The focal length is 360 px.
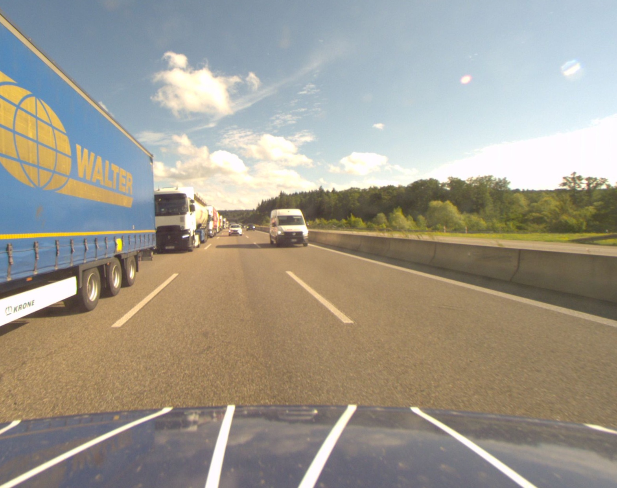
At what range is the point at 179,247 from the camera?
1896 cm

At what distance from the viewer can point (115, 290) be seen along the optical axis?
7518mm

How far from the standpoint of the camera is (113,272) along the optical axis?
743 cm

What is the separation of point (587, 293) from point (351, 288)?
14.0ft

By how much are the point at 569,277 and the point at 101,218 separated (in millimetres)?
9483

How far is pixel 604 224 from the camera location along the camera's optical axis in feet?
198

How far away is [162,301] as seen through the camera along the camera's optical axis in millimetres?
7559

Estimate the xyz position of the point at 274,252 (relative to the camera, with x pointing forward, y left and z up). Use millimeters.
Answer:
(19487, 2013, -484)

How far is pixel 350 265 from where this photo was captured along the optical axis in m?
13.7

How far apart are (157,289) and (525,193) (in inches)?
3380

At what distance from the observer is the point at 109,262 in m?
6.80

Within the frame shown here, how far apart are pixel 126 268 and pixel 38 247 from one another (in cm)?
404

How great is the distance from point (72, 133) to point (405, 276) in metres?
9.39

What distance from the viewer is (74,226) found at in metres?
5.15

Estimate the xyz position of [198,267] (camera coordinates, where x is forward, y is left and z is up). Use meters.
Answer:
(13.57, 4.41, -0.93)

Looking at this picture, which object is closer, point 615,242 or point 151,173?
point 151,173

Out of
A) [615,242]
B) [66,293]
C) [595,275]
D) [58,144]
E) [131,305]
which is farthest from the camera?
[615,242]

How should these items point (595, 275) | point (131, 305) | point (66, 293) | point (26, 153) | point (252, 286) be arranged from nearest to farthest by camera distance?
point (26, 153) < point (66, 293) < point (131, 305) < point (595, 275) < point (252, 286)

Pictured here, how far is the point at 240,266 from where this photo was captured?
1373cm

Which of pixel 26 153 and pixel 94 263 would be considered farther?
pixel 94 263

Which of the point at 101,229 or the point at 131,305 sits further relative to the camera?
the point at 131,305

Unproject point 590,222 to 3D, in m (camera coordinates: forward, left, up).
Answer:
(61.99, -39.45, 3.36)

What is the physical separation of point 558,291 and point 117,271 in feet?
30.5
